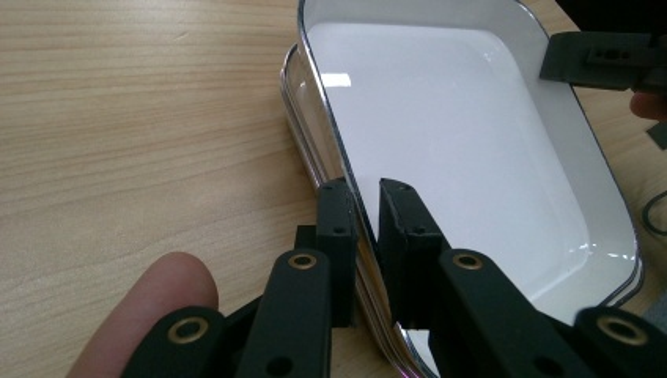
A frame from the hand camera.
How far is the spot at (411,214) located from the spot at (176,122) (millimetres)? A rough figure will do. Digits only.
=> 104
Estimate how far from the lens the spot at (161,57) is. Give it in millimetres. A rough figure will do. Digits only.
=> 147
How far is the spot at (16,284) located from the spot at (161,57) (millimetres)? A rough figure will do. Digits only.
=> 99
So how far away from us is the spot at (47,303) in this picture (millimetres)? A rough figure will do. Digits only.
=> 98
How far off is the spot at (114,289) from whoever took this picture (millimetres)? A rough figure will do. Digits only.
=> 105
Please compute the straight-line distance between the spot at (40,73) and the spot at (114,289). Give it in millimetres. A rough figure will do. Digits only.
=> 86
